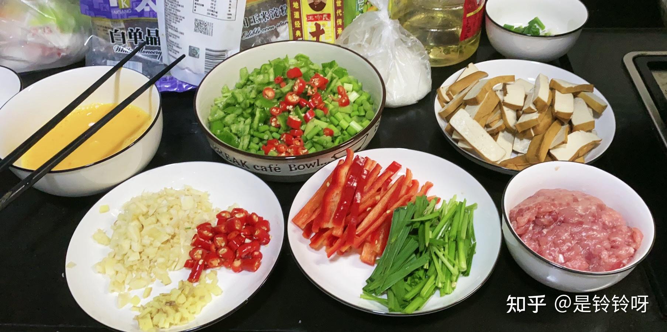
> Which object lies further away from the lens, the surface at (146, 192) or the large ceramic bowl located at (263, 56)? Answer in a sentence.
The farther one is the large ceramic bowl located at (263, 56).
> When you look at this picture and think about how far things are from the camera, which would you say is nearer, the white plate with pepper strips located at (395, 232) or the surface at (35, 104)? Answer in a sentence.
The white plate with pepper strips located at (395, 232) is closer to the camera.
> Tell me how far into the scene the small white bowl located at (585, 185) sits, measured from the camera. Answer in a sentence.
I'd estimate 52.5 centimeters.
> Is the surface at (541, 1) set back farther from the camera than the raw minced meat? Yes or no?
Yes
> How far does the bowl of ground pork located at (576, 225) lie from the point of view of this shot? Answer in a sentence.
I'd estimate 48.5 centimeters.
